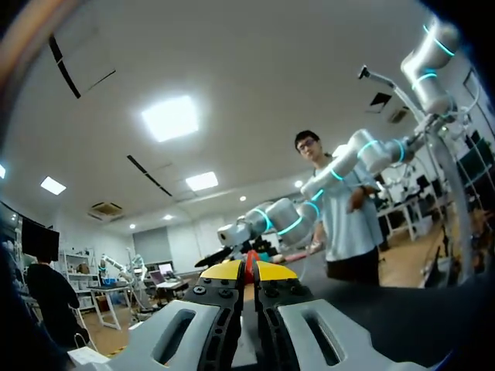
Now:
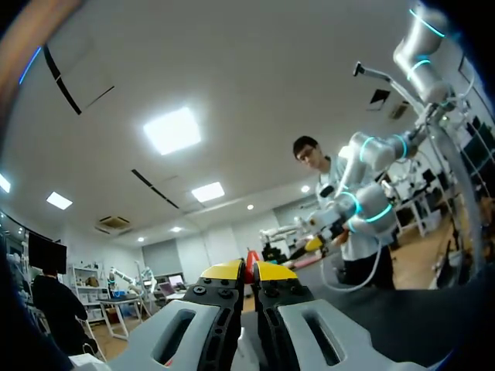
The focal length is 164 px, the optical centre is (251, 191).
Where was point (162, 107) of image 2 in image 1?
[162, 94]
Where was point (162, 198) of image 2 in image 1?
[155, 185]
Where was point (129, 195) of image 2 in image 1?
[123, 181]
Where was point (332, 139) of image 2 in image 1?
[331, 137]
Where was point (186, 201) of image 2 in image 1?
[180, 189]
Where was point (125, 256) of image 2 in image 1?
[116, 243]
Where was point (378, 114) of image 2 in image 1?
[377, 116]
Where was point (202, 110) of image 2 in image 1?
[202, 100]
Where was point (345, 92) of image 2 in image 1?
[346, 92]
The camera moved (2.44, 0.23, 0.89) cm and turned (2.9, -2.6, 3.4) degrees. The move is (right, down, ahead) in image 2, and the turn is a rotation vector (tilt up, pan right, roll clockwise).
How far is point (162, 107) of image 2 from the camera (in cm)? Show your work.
In image 1: (162, 94)
Lens distortion: too large to triangulate
Depth ≈ 142.9 cm
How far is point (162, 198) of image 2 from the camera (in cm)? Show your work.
In image 1: (155, 185)
Lens distortion: too large to triangulate
Depth ≈ 295.9 cm
